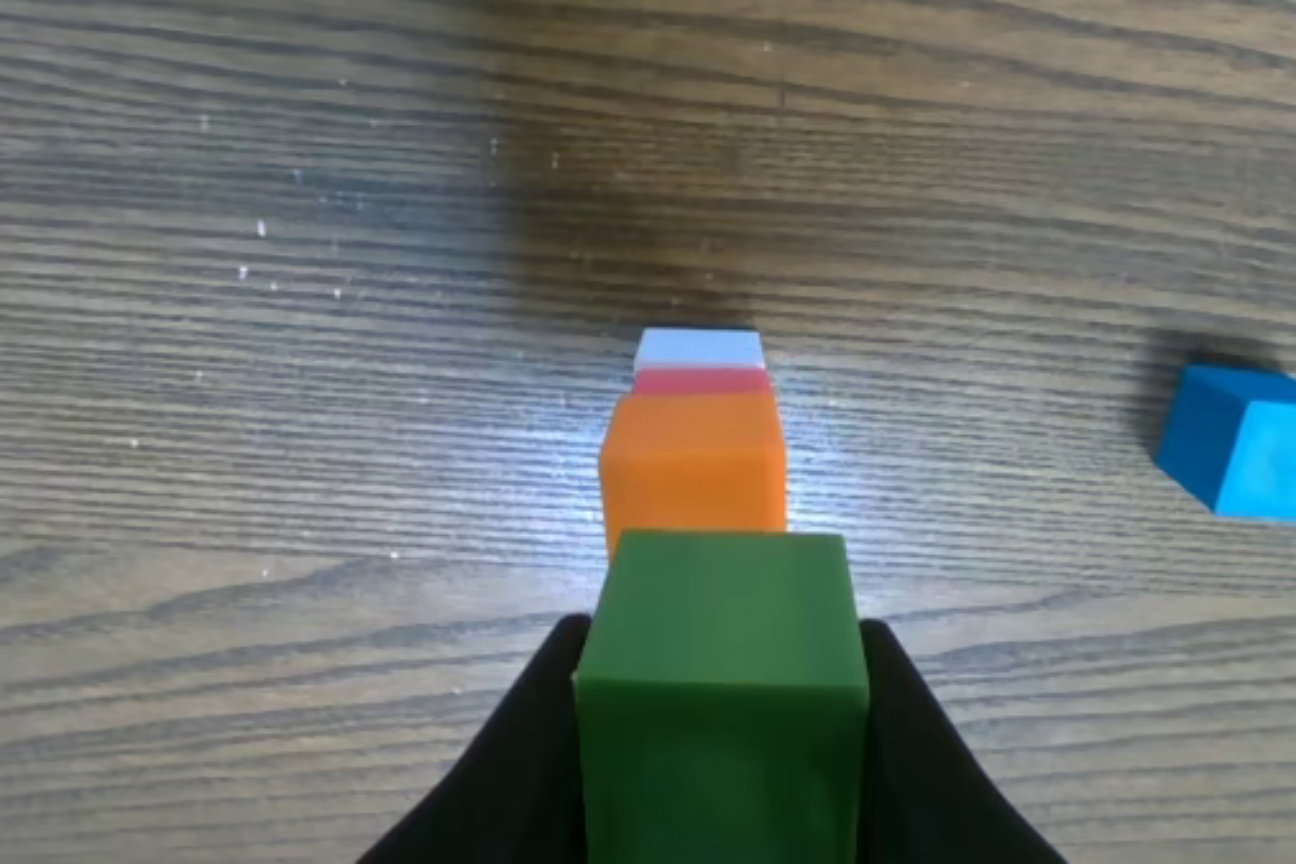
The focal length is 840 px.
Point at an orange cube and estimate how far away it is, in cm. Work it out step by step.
Location: (691, 458)
Edge pixels: (603, 478), (786, 460)
Size in pixels = √((786 - 603)² + (478 - 460)²) = 184 px
Physical size ≈ 2.6 cm
Distance = focal length × physical size / size in pixels = 840 × 2.6 / 184 = 11.9 cm
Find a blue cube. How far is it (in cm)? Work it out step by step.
Location: (1261, 443)
Edge pixels: (1236, 518), (1282, 377)
Size in pixels = √((1282 - 1236)² + (518 - 377)²) = 148 px
Physical size ≈ 3.3 cm
Distance = focal length × physical size / size in pixels = 840 × 3.3 / 148 = 18.7 cm
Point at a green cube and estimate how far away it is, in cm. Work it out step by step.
Location: (719, 676)
Edge pixels: (576, 697), (867, 697)
Size in pixels = 867 - 576 = 291 px
Physical size ≈ 2.8 cm
Distance = focal length × physical size / size in pixels = 840 × 2.8 / 291 = 8.1 cm
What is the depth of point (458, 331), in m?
0.187
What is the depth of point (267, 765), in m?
0.224
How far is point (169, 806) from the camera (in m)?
0.229
